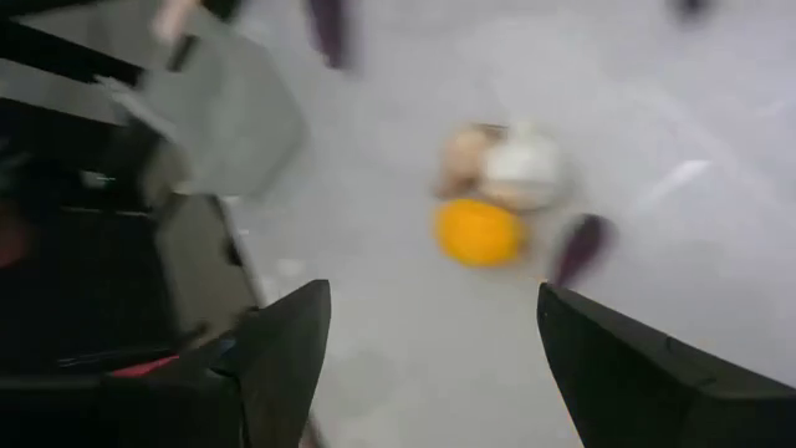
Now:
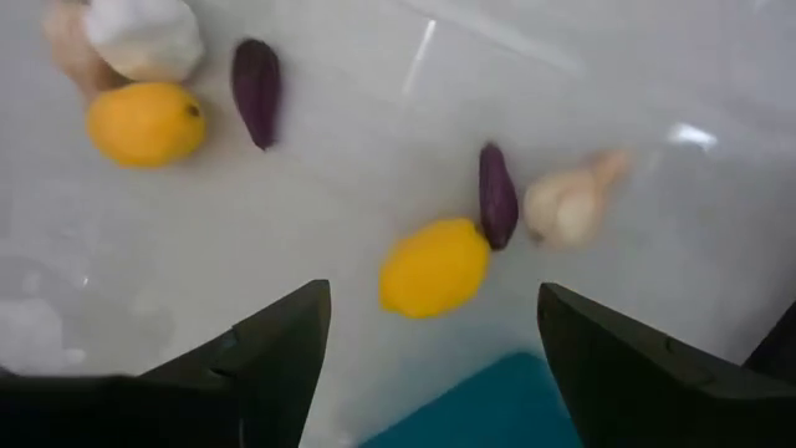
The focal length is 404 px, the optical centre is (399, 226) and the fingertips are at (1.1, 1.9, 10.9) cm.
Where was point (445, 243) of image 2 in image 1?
out of view
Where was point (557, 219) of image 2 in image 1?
out of view
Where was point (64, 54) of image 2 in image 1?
[455, 160]
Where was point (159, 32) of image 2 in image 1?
[535, 186]
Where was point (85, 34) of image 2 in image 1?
[481, 160]
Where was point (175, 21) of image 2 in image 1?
[551, 184]
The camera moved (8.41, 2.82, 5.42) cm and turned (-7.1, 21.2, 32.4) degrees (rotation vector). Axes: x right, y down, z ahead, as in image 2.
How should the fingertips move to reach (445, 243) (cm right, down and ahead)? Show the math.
Same point in image 1: out of view, so can't triangulate
Depth ≈ 21.4 cm
Right of the camera = (x - centre x) × depth / focal length = (445 - 399) × 21.4 / 404 = 2.4 cm
Down from the camera = (y - centre y) × depth / focal length = (243 - 226) × 21.4 / 404 = 0.9 cm
Offset = (right, down, depth) - fingertips = (2.4, 0.9, 21.4) - (1.1, 1.9, 10.9) = (1.3, -1.0, 10.5) cm
Between the fingers? no
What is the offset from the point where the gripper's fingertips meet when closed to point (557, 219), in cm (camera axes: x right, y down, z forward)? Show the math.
Same point in image 1: out of view, so can't triangulate
Depth ≈ 19.2 cm
Right of the camera = (x - centre x) × depth / focal length = (557 - 399) × 19.2 / 404 = 7.5 cm
Down from the camera = (y - centre y) × depth / focal length = (219 - 226) × 19.2 / 404 = -0.3 cm
Offset = (right, down, depth) - fingertips = (7.5, -0.3, 19.2) - (1.1, 1.9, 10.9) = (6.4, -2.2, 8.3) cm
Between the fingers? no
